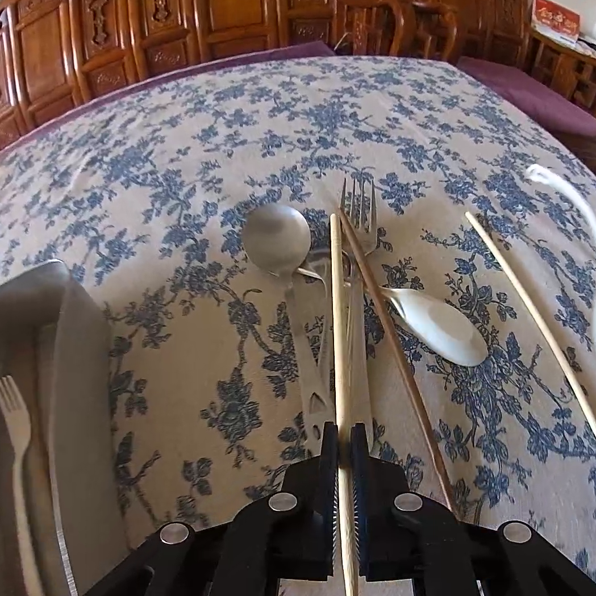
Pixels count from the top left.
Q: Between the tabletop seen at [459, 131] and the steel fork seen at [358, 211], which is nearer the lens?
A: The steel fork is closer.
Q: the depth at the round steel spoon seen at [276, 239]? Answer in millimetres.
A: Around 206 mm.
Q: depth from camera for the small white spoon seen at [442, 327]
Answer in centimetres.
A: Around 18.3 cm.
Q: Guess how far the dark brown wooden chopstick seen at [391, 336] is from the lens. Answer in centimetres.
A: Somewhere near 19.3 cm.
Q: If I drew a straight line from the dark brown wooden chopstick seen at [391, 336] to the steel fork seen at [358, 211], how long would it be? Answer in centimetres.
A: The distance is about 11.1 cm.
